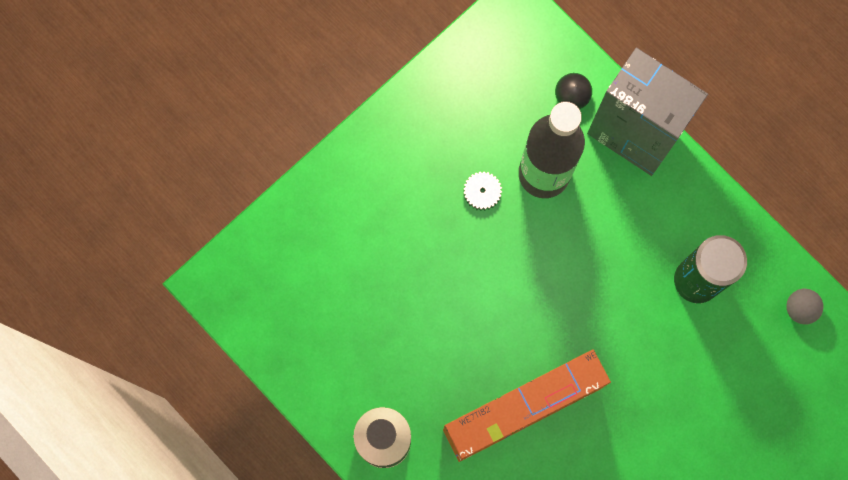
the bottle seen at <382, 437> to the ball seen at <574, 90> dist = 0.46 m.
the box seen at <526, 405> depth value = 1.45 m.
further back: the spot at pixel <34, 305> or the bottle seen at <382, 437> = The spot at pixel <34, 305>.
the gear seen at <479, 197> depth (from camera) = 1.58 m.
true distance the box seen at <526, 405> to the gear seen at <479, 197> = 0.26 m.
